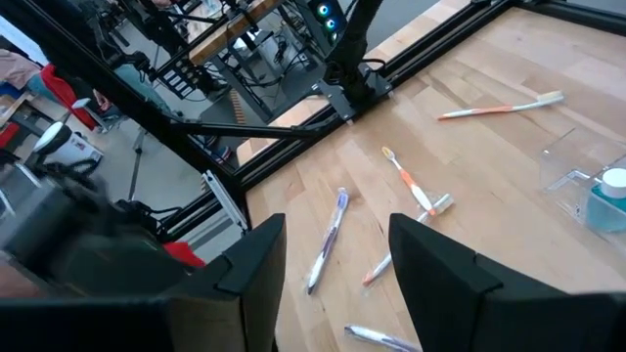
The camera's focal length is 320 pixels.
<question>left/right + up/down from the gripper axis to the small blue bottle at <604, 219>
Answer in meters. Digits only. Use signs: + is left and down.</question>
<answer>-0.314, 0.114</answer>
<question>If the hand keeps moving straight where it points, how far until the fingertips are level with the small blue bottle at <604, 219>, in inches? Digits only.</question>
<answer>8.4</answer>
